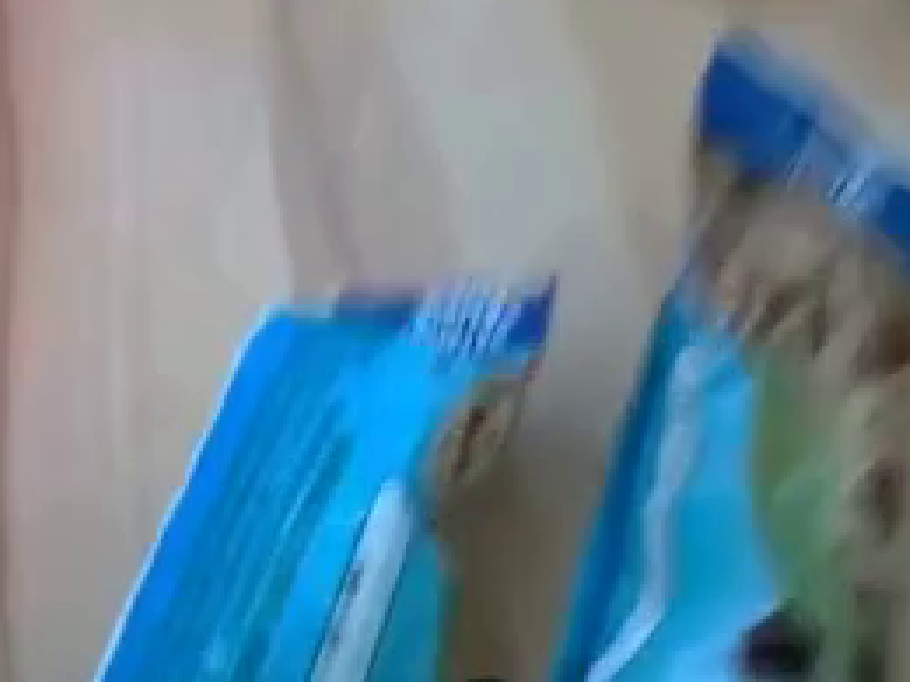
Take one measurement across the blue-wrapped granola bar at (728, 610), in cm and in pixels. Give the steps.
Actual size ≈ 2.9 cm
Edge pixels: (577, 576), (884, 646)
Apparent size = √((884 - 577)² + (646 - 576)²) = 315 px
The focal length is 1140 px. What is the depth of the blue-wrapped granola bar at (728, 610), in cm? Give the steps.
Distance = focal length · actual size / apparent size = 1140 · 2.9 / 315 = 10.5 cm
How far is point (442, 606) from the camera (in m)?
0.11
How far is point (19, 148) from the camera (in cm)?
15.7
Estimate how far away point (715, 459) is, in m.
0.11
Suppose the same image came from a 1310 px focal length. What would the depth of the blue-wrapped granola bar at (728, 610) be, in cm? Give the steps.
Distance = focal length · actual size / apparent size = 1310 · 2.9 / 315 = 12.1 cm
